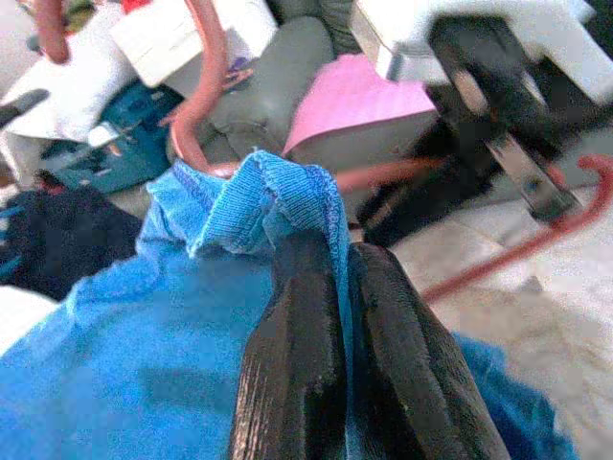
Relative to the camera, the spot at [92, 107] sits at a depth of 102.8 centimetres.
In this image, the depth of the spot at [317, 97] is roughly 98.2 centimetres.
The spot at [388, 333] lies at roughly 6.1 centimetres from the camera.
The extra depth of the spot at [237, 139] over the spot at [365, 356] is 94.3 centimetres.
The range from the camera to the spot at [268, 49] is 111.0 centimetres.
The straight-line distance between the spot at [388, 333] and the spot at [237, 139] is 99.8 centimetres.
The Euclidean distance from the spot at [365, 356] to the spot at [268, 49] measures 118.6 centimetres.
